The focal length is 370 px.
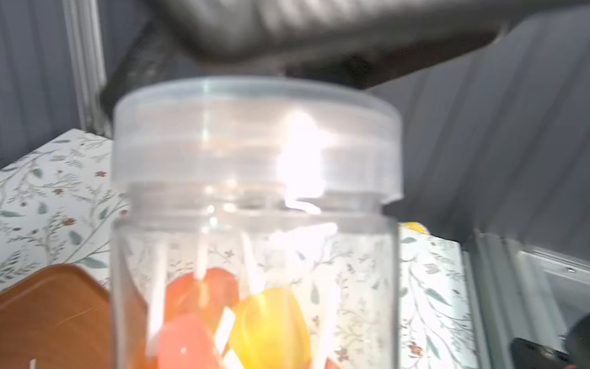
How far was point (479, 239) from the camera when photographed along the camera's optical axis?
0.644 m

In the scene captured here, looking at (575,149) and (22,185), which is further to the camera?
(575,149)

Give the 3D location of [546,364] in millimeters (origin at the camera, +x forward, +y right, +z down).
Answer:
(450, 280, 193)

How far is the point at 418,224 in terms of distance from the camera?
2.061 feet

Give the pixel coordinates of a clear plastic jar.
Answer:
(252, 246)

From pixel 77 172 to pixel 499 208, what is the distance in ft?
2.232

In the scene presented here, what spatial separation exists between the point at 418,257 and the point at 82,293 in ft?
1.472

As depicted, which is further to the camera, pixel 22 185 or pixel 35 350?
pixel 22 185

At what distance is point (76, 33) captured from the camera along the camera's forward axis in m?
0.631

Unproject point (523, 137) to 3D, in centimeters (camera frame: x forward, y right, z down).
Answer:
(58.0, 31.9, -6.0)

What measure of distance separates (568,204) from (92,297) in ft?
2.223

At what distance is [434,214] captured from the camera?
26.17 inches

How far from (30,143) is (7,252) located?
0.250 meters

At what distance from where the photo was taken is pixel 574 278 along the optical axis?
1.990 feet

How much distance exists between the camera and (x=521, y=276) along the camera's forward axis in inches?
23.08

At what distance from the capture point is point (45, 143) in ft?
2.007

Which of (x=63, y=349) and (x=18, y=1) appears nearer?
(x=63, y=349)

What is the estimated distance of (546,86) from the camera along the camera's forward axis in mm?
545
